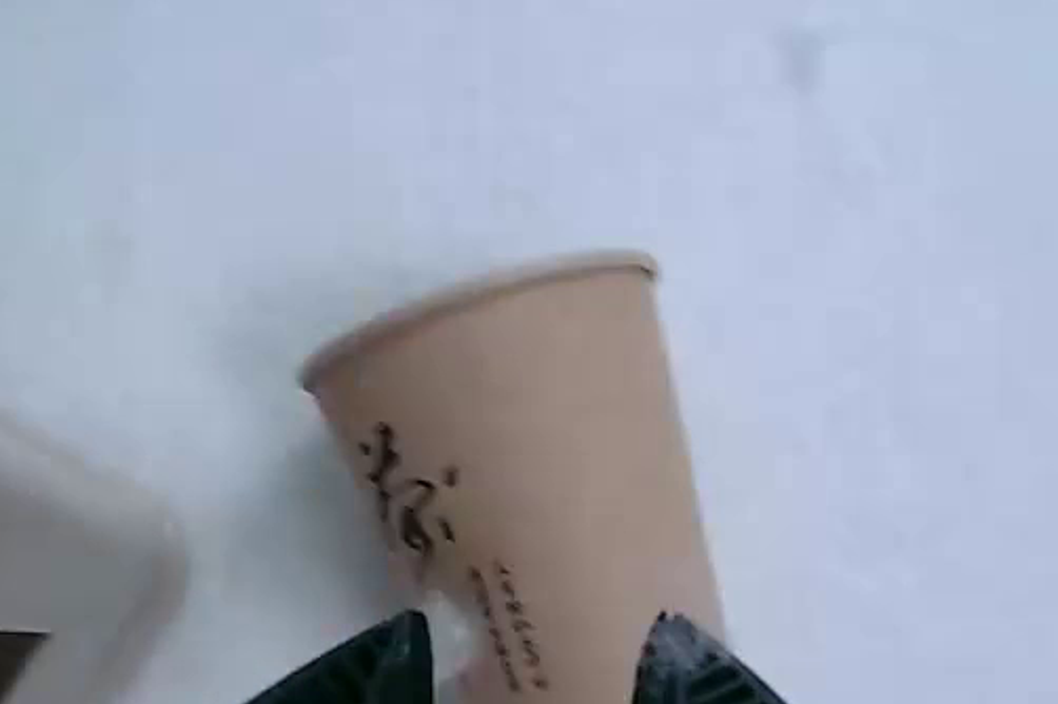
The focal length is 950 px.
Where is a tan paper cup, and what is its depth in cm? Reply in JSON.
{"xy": [500, 414], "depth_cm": 15.7}
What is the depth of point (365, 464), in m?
0.169
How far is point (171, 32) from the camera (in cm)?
23.2
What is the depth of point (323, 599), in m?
0.220
